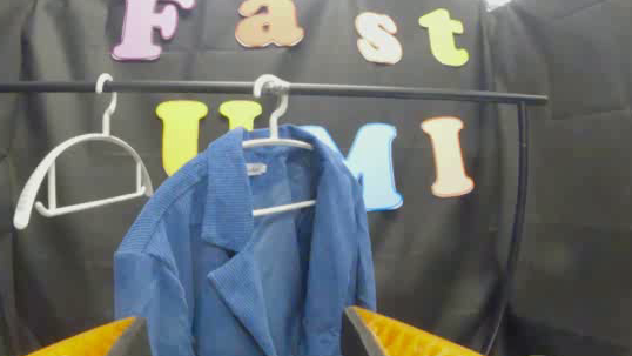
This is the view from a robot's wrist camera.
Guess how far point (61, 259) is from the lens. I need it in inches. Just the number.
37.4
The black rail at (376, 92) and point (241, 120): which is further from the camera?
point (241, 120)
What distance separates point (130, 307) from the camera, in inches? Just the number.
12.6
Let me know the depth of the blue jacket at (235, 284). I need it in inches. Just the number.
15.7
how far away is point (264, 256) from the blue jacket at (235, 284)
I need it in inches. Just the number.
5.5
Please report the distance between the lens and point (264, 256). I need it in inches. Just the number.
21.1
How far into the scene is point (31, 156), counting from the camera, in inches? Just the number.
37.6
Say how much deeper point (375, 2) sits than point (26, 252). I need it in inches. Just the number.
19.3
